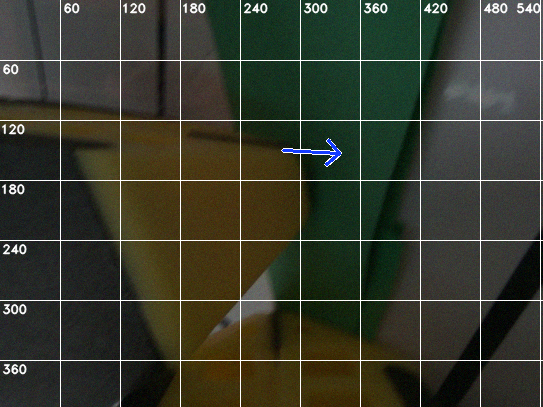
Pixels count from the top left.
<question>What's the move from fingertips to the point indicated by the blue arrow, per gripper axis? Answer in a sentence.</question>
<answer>In gripper coordinates, the offset from the fingertips to the point indicated by the blue arrow is 1.1 cm right, 5.3 cm up and 0.6 cm back.</answer>
